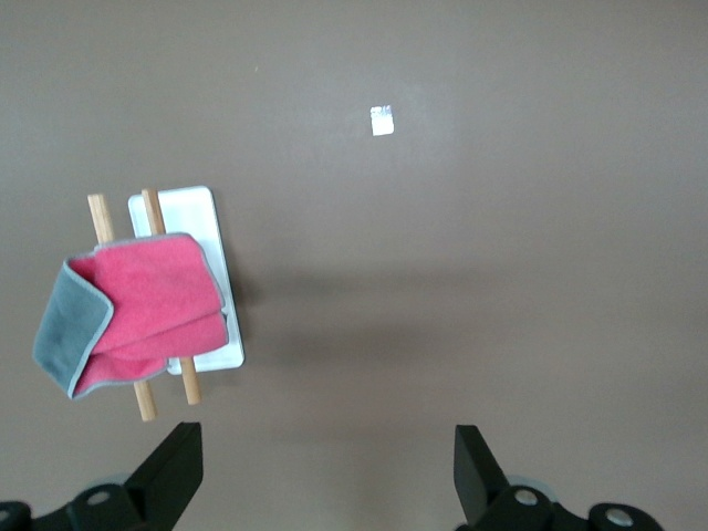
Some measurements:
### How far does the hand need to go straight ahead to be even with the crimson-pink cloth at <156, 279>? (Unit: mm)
Close to 272 mm.

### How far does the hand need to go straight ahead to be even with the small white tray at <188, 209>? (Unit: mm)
Close to 386 mm.

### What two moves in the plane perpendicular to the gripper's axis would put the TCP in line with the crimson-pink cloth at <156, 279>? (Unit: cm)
Move 19.4 cm left and 2.9 cm up.

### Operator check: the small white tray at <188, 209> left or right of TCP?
Left!

